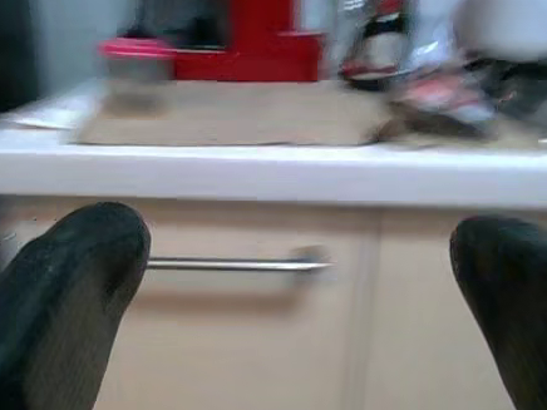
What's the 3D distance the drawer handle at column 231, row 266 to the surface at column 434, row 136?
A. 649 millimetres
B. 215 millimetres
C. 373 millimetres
B
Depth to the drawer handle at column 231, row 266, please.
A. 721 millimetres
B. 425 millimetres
B
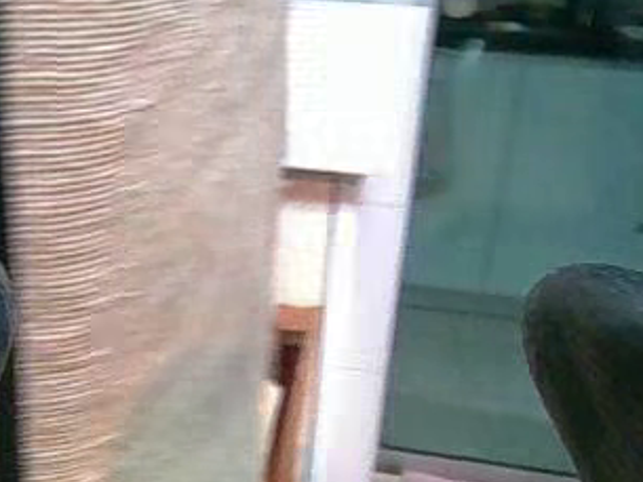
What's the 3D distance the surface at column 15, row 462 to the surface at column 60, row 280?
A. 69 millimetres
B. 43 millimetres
B
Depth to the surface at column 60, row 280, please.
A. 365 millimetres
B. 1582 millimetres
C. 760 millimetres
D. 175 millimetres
D
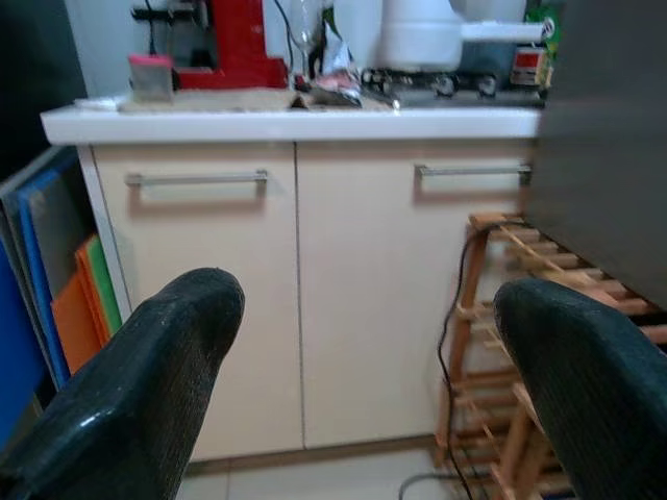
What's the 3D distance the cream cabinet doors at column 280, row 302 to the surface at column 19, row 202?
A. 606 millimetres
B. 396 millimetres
B
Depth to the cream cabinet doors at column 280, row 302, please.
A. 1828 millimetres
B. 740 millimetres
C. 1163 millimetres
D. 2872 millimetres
B
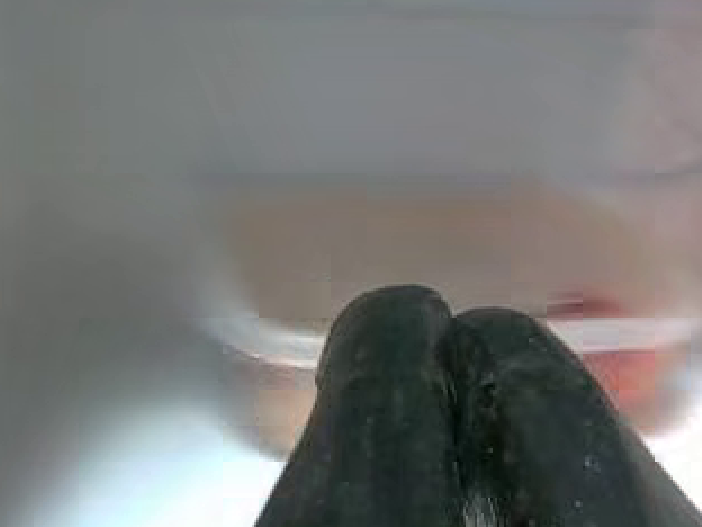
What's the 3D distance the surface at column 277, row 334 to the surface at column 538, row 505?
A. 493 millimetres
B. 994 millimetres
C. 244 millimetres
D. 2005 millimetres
C
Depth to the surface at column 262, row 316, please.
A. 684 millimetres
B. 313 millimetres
B
